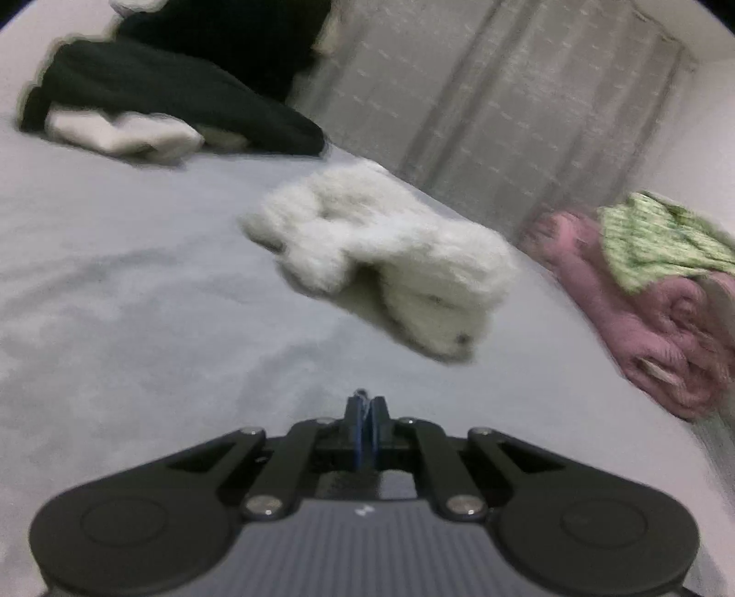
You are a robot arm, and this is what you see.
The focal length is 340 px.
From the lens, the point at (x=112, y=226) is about 0.22 metres away.
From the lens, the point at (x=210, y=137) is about 0.48 metres away.
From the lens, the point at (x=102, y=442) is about 0.11 metres away.
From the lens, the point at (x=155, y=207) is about 0.27 metres away.
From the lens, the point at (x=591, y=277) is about 0.85 metres away.
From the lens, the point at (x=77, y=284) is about 0.16 metres away.
